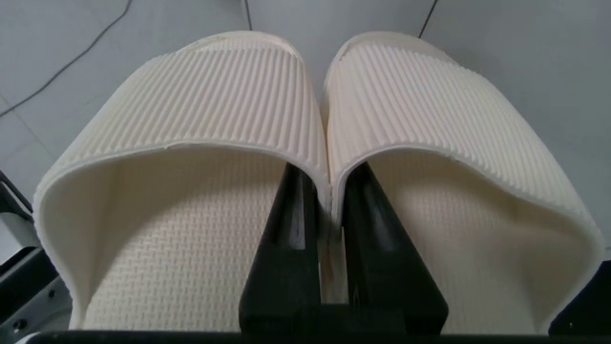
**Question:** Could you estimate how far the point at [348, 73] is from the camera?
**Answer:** About 140 millimeters

